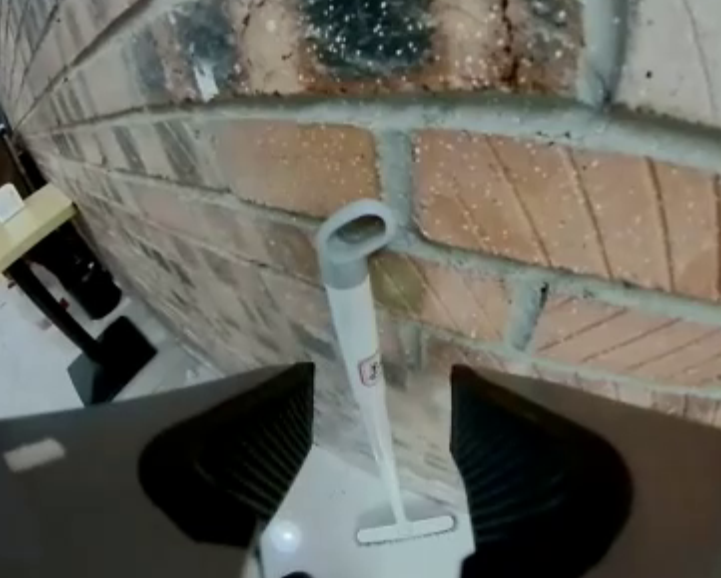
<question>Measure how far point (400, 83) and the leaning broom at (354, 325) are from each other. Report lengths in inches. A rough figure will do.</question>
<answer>4 in.</answer>
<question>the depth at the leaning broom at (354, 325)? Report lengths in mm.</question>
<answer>151 mm.</answer>
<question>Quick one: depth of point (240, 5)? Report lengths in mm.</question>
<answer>78 mm.</answer>
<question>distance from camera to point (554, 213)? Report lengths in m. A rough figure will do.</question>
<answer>0.08 m.</answer>
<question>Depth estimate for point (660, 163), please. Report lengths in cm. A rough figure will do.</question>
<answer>5 cm.</answer>
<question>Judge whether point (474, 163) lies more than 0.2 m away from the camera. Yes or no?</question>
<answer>No.</answer>
